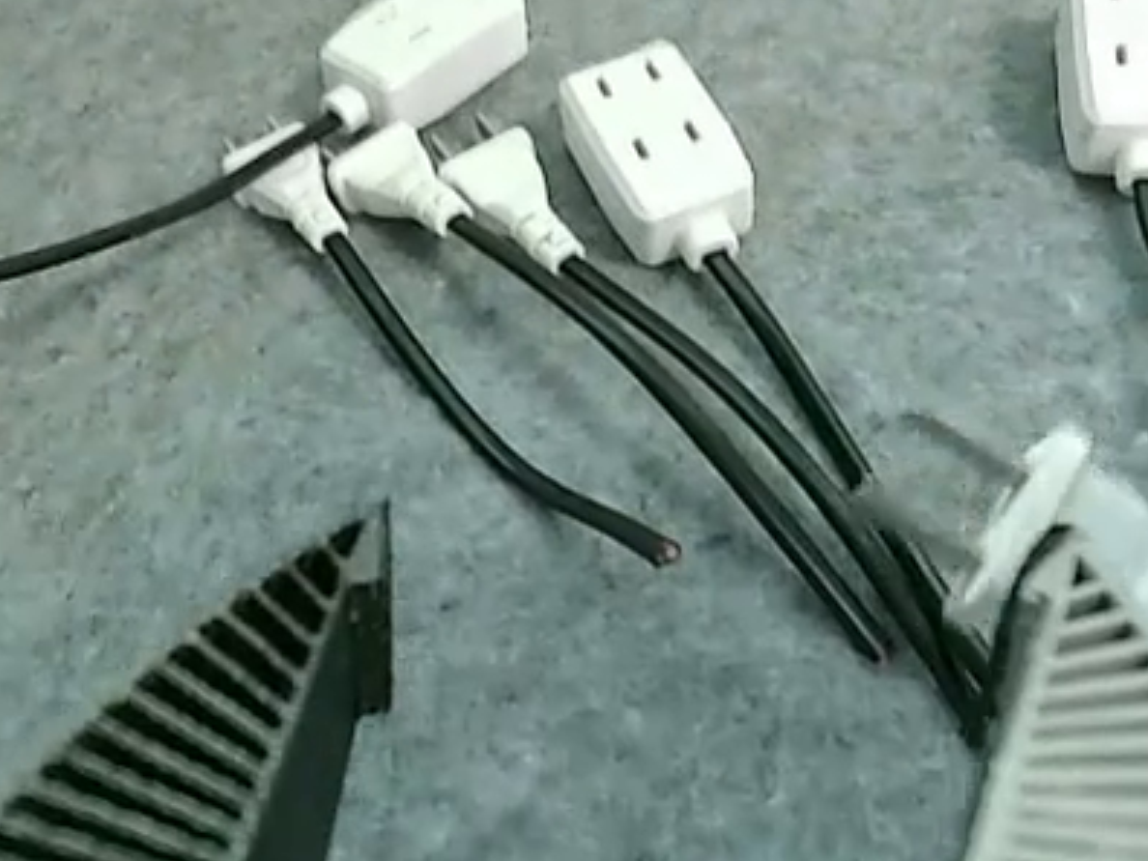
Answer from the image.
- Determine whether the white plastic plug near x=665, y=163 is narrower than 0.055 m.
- Yes
